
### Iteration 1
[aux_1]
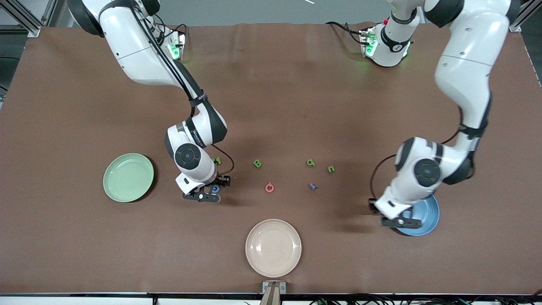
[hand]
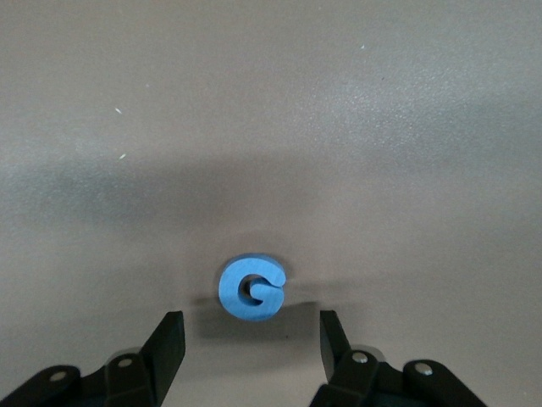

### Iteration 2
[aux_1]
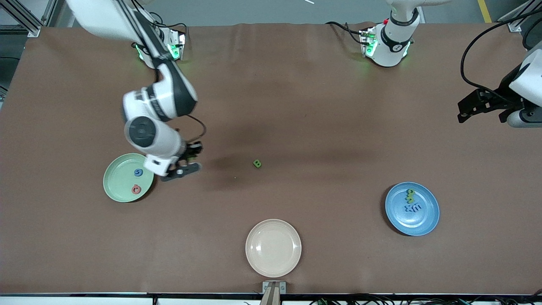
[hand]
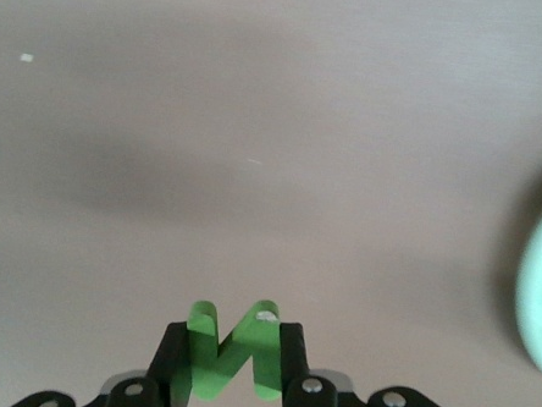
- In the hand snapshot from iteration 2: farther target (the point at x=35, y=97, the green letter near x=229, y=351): the point at x=35, y=97
